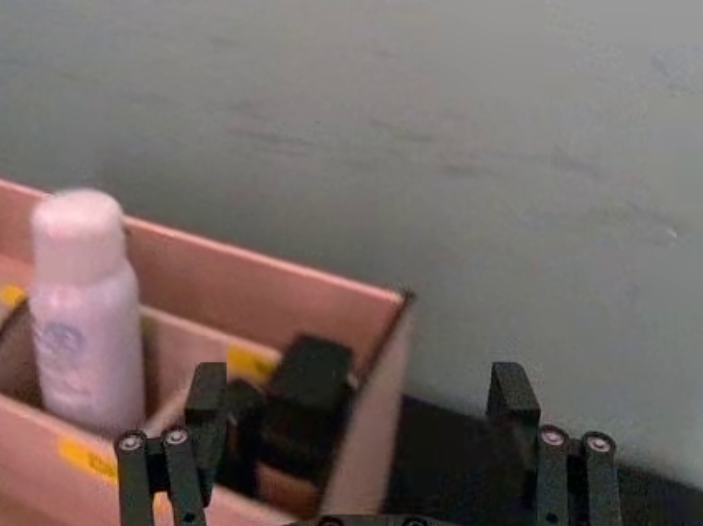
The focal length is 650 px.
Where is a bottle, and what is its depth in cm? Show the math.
Pixel: (86, 311)
Edges: (32, 316), (140, 308)
Span in the image = √((140 − 32)² + (316 − 308)²) = 108 px
Actual span ≈ 4.2 cm
Depth = focal length × actual span / span in the image = 650 × 4.2 / 108 = 25.3 cm
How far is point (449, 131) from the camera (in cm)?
37.9
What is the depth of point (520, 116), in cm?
36.1
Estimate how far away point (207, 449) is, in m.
0.137
